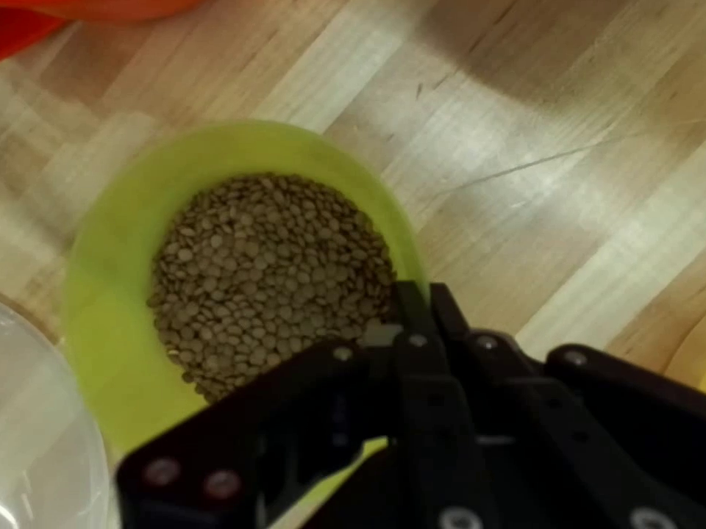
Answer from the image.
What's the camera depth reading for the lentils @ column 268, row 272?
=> 0.198 m.
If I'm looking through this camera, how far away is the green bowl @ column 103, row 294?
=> 0.187 m.
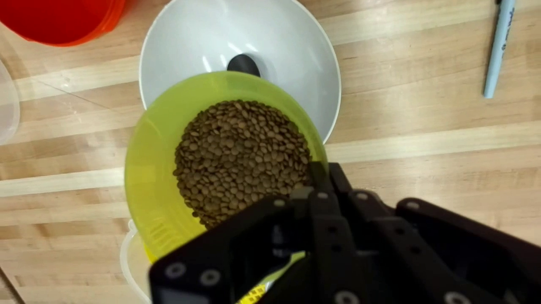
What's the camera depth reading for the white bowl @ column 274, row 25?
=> 0.283 m.
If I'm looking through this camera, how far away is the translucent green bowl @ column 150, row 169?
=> 0.198 m.
